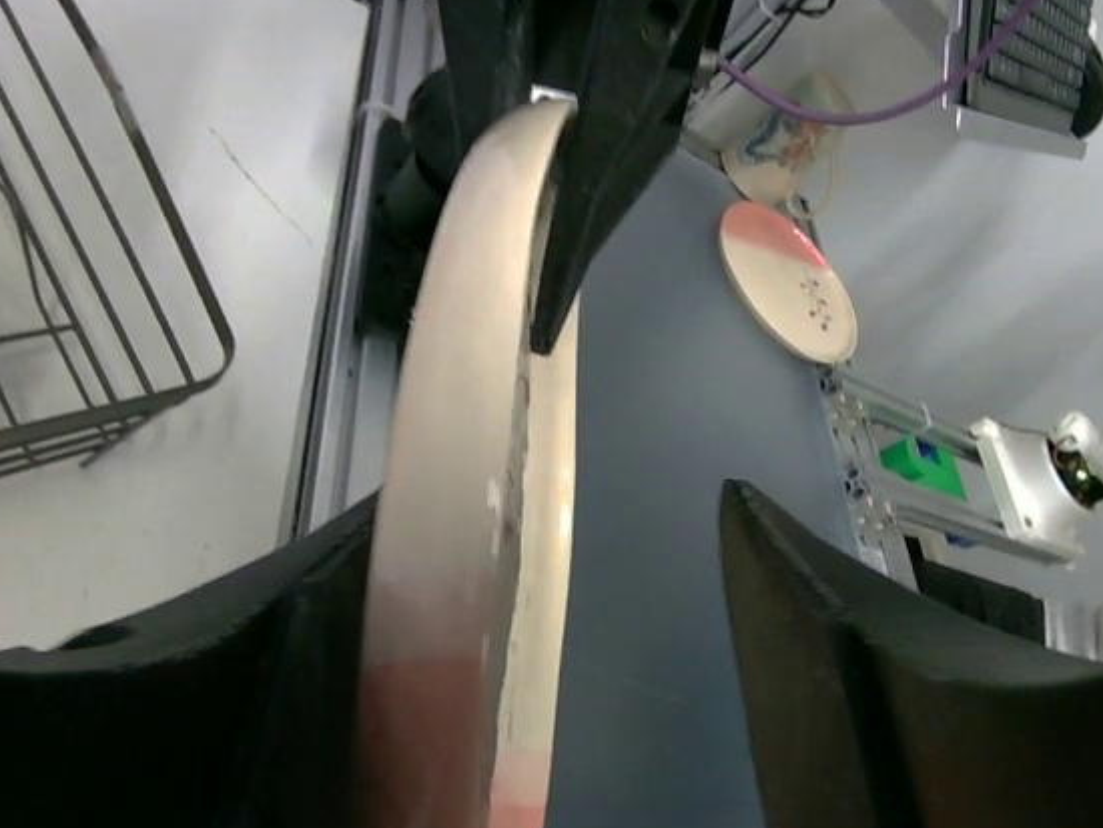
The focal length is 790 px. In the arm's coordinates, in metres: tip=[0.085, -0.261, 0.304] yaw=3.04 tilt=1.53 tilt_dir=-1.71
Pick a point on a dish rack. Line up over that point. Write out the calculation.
Dish rack: pixel (97, 327)
Going straight down, the gripper lands at: (202, 757)
Error right in the image ≈ -0.111 m
Error up in the image ≈ 0.191 m
Image right, in the arm's axes = (cos(yaw), sin(yaw)) = (cos(3.04), sin(3.04)) = (-0.995, 0.101)
Image up, in the arm's axes = (-sin(yaw), cos(yaw)) = (-0.101, -0.995)
Move = error right × image right + error up × image up = -0.111 × (-0.995, 0.101) + 0.191 × (-0.101, -0.995) = (0.091, -0.201) m
Target = tip + move = (0.085, -0.261) + (0.091, -0.201) = (0.176, -0.462) m
Length of the move = √(0.091² + (-0.201)²) = 0.221 m
Lined up before moving (within 0.02 m)? 0.221 ≥ 0.02, so no
